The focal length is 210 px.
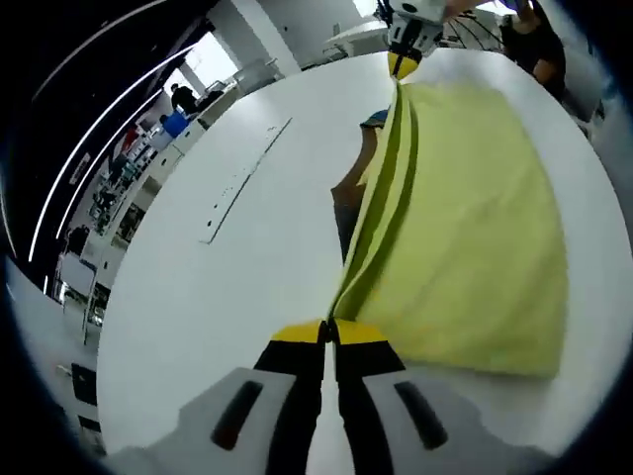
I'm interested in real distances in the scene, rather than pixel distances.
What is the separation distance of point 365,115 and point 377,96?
70mm

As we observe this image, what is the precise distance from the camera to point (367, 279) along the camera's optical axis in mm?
137

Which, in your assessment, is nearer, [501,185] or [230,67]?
[501,185]

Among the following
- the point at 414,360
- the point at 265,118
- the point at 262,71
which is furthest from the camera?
the point at 262,71

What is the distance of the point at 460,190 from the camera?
0.148m

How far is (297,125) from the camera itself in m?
0.344

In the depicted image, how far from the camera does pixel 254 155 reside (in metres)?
0.341

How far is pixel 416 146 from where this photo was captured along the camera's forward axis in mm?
193

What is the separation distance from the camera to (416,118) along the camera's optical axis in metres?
0.217

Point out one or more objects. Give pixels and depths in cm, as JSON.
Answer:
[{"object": "yellow garment", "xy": [475, 228], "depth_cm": 12.8}, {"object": "white table", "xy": [208, 297], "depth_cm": 20.8}]

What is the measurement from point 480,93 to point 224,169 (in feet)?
1.600

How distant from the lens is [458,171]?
158mm

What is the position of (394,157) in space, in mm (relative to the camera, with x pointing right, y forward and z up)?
(67, 191, 74)

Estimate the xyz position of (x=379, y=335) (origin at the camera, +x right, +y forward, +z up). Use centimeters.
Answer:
(2.6, 9.0, -5.0)

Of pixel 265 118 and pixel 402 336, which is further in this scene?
pixel 265 118

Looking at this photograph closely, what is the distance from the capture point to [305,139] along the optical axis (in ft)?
0.984

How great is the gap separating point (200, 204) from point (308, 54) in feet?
16.036

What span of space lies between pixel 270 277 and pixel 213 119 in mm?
2715
